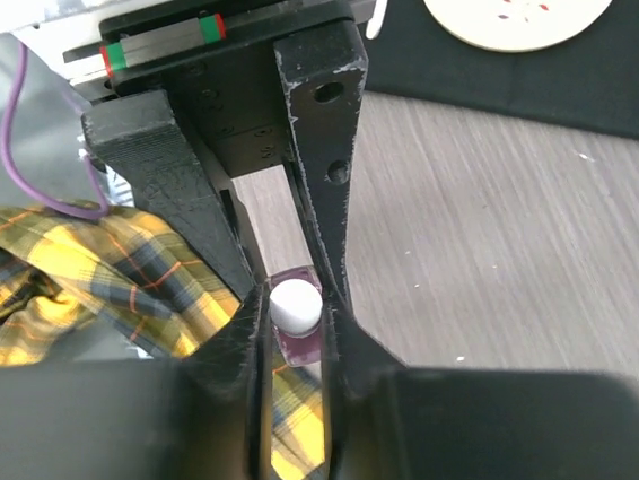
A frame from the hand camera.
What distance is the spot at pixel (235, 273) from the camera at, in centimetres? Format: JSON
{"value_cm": 15.3}
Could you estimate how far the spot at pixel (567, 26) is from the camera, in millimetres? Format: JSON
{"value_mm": 462}
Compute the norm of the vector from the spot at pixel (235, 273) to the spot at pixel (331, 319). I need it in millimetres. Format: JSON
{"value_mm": 54}
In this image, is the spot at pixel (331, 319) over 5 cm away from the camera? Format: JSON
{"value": true}
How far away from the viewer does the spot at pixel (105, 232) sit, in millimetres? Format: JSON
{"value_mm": 421}
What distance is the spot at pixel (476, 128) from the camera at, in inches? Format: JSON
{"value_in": 18.4}
